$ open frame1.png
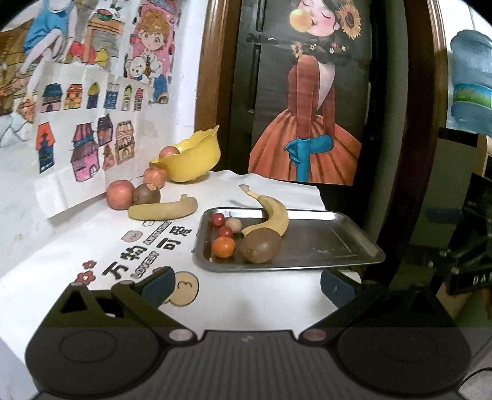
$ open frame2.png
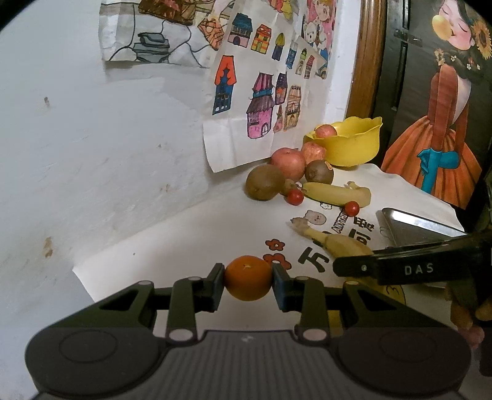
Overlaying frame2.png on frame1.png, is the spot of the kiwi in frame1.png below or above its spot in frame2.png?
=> Below.
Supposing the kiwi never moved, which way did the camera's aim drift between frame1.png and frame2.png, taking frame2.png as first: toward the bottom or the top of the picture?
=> The top.
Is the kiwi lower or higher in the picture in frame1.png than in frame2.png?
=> Lower.
